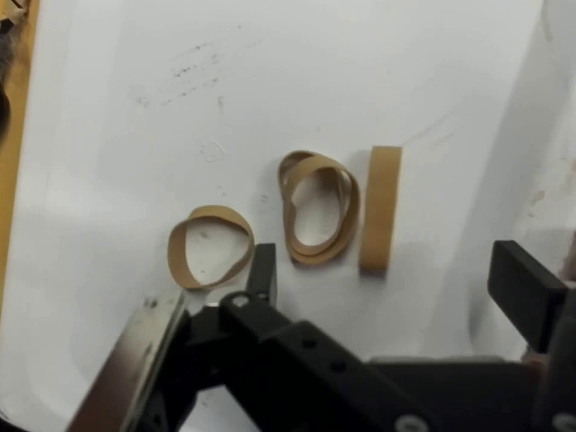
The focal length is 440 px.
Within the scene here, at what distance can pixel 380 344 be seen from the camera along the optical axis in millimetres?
218

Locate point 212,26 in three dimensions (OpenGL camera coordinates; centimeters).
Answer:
(-3.7, 9.4, -21.9)

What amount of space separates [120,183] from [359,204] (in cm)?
12.8

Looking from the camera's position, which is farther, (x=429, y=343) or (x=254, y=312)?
(x=429, y=343)

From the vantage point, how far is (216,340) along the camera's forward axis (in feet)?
0.37

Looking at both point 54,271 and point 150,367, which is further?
point 54,271

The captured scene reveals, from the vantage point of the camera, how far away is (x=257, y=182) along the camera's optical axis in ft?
0.74

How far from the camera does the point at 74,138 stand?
0.24 metres

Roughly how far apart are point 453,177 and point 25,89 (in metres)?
0.40

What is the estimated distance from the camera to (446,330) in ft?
0.68

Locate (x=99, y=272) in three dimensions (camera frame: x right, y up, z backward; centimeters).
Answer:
(-10.4, -3.2, -25.0)

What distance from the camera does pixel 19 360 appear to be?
0.892 ft

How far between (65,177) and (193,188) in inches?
2.81

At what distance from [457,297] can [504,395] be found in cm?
12.8

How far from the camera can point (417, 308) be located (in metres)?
0.21

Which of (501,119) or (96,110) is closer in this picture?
(501,119)

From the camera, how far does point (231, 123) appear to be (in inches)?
8.84
